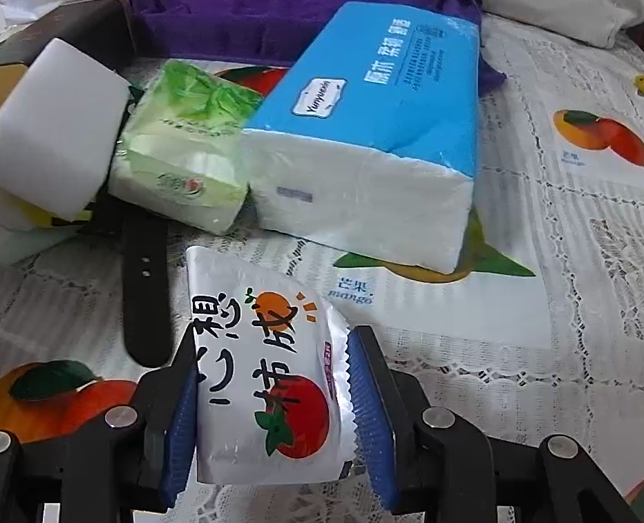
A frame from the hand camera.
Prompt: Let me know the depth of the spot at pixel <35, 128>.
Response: As far as I can tell, the spot at pixel <35, 128> is 12.0 centimetres from the camera.

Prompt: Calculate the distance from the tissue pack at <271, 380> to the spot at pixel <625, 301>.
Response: The distance of the tissue pack at <271, 380> from the spot at pixel <625, 301> is about 16.6 centimetres.

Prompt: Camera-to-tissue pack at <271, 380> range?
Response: From where the picture was taken, the tissue pack at <271, 380> is about 10.5 centimetres away.

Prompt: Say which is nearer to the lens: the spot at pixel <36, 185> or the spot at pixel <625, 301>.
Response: Depth-wise, of the spot at pixel <36, 185> and the spot at pixel <625, 301>, the nearer is the spot at pixel <36, 185>.

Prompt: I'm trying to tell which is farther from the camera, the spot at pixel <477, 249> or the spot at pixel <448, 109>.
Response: Comparing how far the spot at pixel <477, 249> and the spot at pixel <448, 109> are from the camera, the farther is the spot at pixel <477, 249>.

